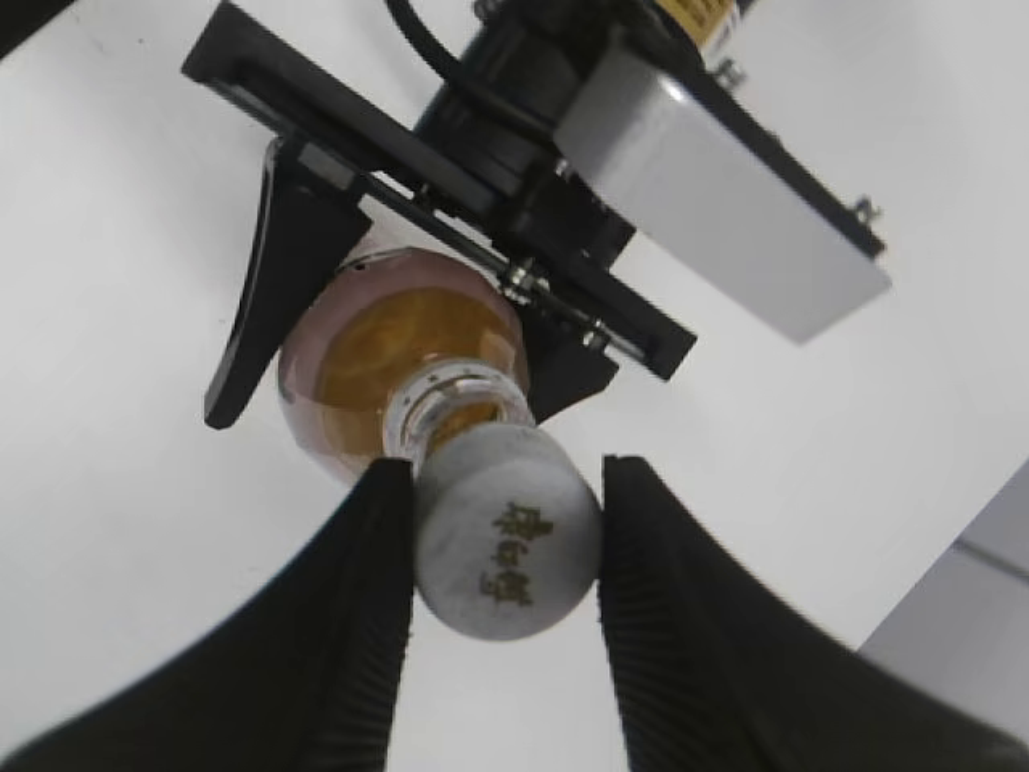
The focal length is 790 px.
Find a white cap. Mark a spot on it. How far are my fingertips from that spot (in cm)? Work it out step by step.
Where the fingertips would meet: at (510, 522), depth ≈ 12.1 cm
White cap: at (508, 523), depth ≈ 11.4 cm
Ahead = object depth - fingertip depth = 11.4 - 12.1 = -0.7 cm
Right of the fingertips ≈ 0.0 cm
Down from the fingertips ≈ -0.1 cm
Distance = √(ahead² + right² + down²) = √((-0.7)² + 0.0² + (-0.1)²) = 0.7 cm
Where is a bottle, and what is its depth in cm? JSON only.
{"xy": [402, 365], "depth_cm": 17.7}
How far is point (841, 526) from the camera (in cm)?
49.4
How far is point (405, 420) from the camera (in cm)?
15.8
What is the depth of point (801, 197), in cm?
14.7
